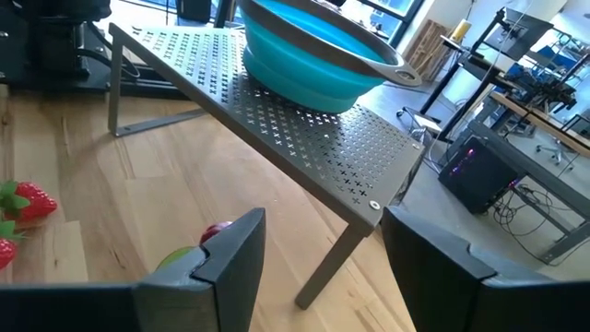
How far are the pincers' tips from the red strawberry @ (6,244), in centimetres? Leave out the unit. Answer: 25.2
Please check if the fingers are aligned to the bowl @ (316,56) within 2 cm. (yes/no) Answer: no
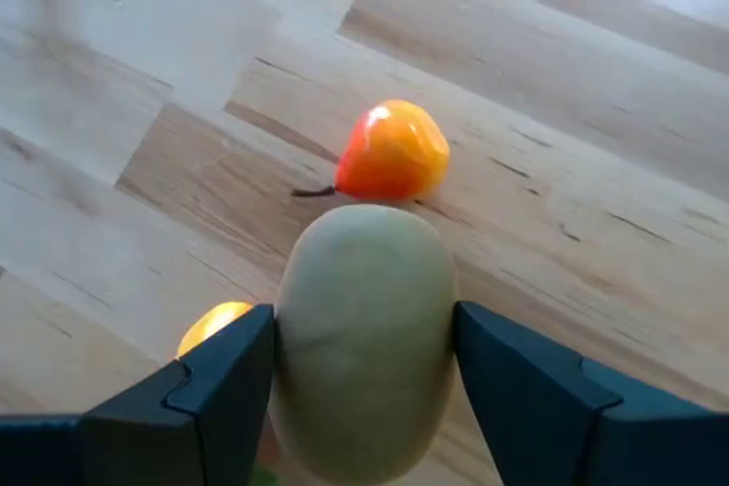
How far are the pincers' tips from the orange-and-yellow pear-shaped toy fruit @ (394,159), in centimetres? Leave out the unit. Answer: 4.2
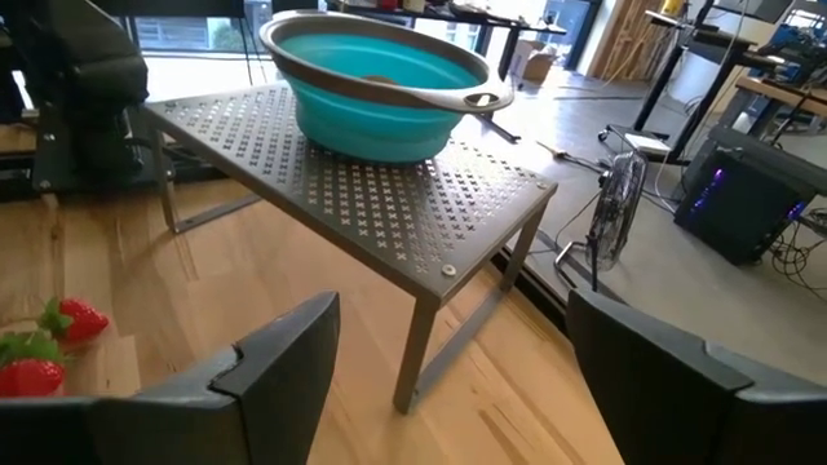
How far are the pincers' tips from the bowl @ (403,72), in centimetres? Leave out the unit. Answer: 38.0
